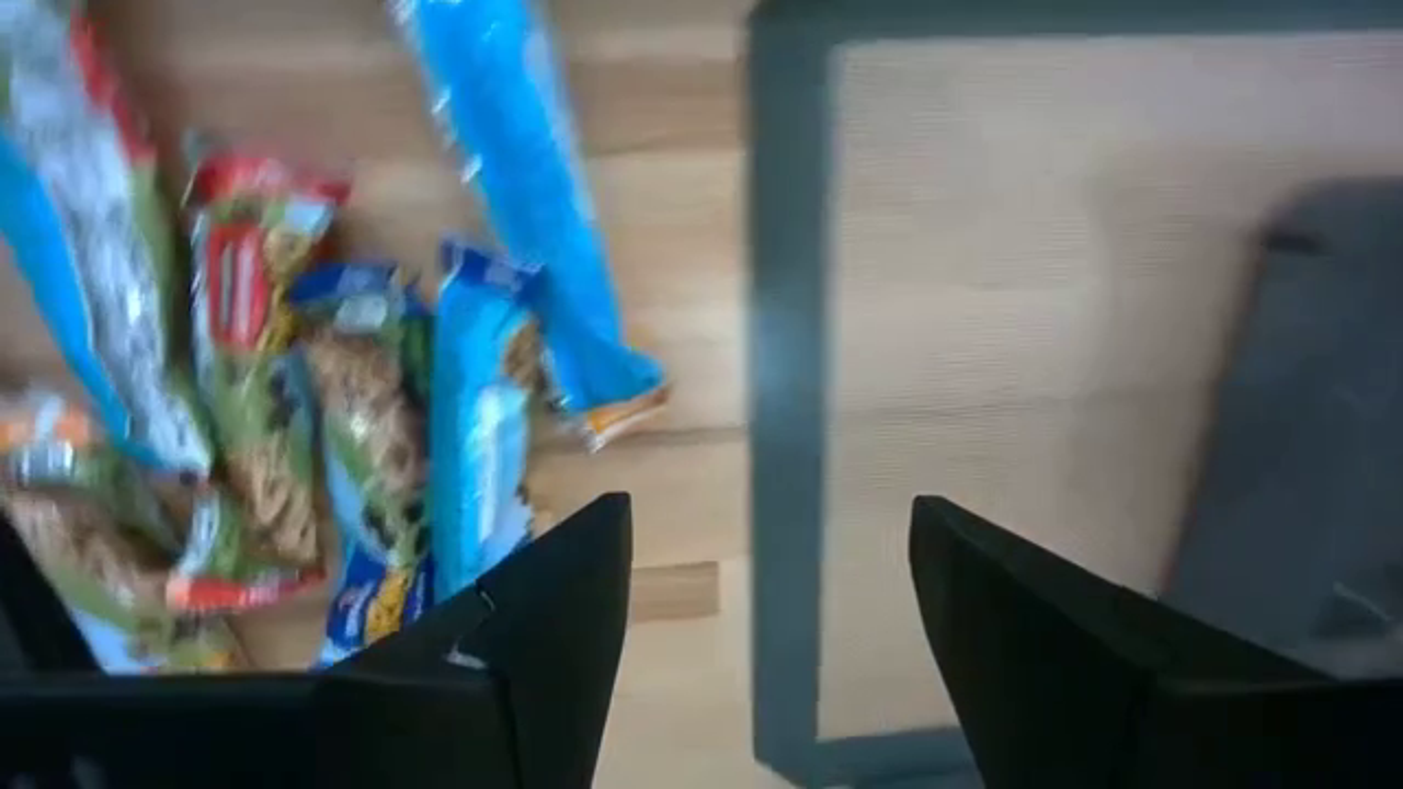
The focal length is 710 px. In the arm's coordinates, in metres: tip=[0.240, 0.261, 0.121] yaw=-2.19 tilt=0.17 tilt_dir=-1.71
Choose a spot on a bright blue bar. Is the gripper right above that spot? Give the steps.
Bright blue bar: at (522, 198)
Where the gripper would land: (685, 367)
Offset right in the image ≈ -0.042 m
Offset up in the image ≈ 0.050 m
Image right, in the arm's axes = (cos(yaw), sin(yaw)) = (cos(-2.19), sin(-2.19)) = (-0.580, -0.814)
Image up, in the arm's axes = (-sin(yaw), cos(yaw)) = (0.814, -0.580)
Move = offset right × image right + offset up × image up = -0.042 × (-0.580, -0.814) + 0.050 × (0.814, -0.580) = (0.065, 0.005) m
New position = tip + move = (0.240, 0.261) + (0.065, 0.005) = (0.305, 0.266) m
Distance to move = √(0.065² + 0.005²) = 0.065 m
Lined up (within 0.02 m)? 0.065 ≥ 0.02, so no
